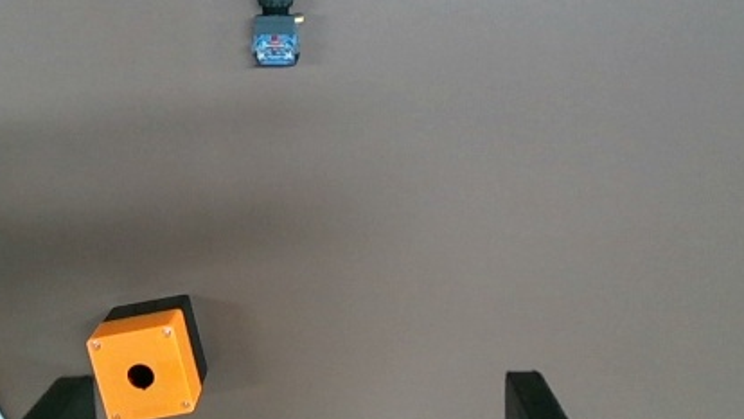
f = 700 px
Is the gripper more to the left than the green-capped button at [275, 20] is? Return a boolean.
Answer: False
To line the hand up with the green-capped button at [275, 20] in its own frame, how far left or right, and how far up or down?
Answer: 1.7 in to the left, then 4.0 in up
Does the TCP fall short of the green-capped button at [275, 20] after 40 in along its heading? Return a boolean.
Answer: False
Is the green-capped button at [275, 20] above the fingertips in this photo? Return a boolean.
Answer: True
